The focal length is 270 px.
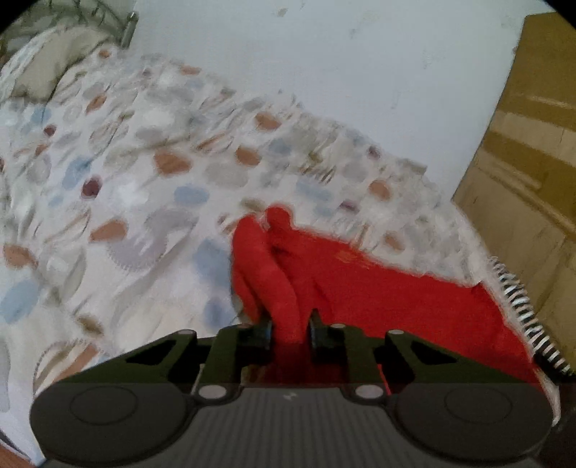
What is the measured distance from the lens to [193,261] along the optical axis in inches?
9.48

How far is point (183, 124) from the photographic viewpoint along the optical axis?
42.4 centimetres

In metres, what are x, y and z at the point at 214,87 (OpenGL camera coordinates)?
(-0.196, 0.417, -0.573)

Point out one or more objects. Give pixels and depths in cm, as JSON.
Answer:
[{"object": "patterned bedspread", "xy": [144, 202], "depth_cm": 30.1}, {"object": "soft red fleece garment", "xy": [360, 283], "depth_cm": 27.4}]

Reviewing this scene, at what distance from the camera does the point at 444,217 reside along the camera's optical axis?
0.633 meters

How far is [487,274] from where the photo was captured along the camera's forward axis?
0.520m

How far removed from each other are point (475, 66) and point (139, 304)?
1.866 m

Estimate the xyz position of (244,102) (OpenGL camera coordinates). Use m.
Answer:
(-0.112, 0.352, -0.561)

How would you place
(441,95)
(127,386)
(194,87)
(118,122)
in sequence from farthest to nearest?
(441,95) → (194,87) → (118,122) → (127,386)

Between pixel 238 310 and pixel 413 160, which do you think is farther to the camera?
pixel 413 160

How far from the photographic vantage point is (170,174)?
34.9 cm

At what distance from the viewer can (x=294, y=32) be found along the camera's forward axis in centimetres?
108.0

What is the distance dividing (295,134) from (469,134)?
1.365 metres

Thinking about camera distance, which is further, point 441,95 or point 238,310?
point 441,95

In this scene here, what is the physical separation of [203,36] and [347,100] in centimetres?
91.3

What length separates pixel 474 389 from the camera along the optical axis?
5.0 centimetres

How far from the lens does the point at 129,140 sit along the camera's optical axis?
1.108 ft

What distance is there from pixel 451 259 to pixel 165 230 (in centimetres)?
55.1
